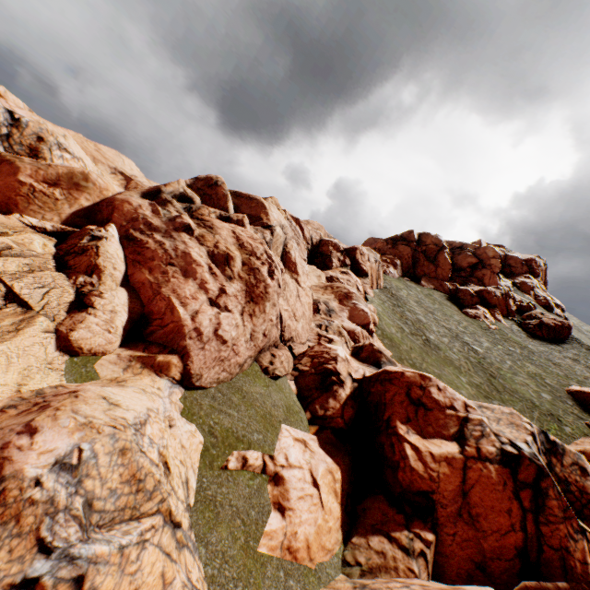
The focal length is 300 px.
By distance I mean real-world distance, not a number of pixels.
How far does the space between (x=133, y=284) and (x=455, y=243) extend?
77.1 m

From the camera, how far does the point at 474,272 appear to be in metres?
65.9

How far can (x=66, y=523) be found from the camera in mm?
4109

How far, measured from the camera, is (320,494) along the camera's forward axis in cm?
914

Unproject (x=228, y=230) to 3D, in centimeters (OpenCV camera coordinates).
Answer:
(-315, -302, 1390)

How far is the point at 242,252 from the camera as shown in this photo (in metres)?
13.3

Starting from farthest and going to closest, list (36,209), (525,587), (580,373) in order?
(580,373) → (36,209) → (525,587)

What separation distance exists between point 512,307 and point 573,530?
55.7m

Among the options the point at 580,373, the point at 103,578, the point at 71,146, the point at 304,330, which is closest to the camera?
the point at 103,578

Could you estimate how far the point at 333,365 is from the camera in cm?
1398

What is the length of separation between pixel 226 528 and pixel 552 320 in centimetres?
6371

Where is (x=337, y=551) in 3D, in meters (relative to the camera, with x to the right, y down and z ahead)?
(1.26, 7.55, 8.68)

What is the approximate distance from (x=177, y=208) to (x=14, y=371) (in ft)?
28.9

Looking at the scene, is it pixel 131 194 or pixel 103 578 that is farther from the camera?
pixel 131 194

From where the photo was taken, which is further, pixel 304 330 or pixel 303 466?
pixel 304 330

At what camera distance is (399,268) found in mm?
56281

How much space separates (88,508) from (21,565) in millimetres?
973

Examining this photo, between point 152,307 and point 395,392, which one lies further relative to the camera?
point 395,392

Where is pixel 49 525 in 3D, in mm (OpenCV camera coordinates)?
(-3256, 3049, 3910)

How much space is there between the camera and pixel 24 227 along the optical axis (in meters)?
10.1

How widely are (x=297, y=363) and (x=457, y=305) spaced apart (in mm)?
49316

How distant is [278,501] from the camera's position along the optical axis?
27.6 ft

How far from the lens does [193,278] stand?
11.0 m
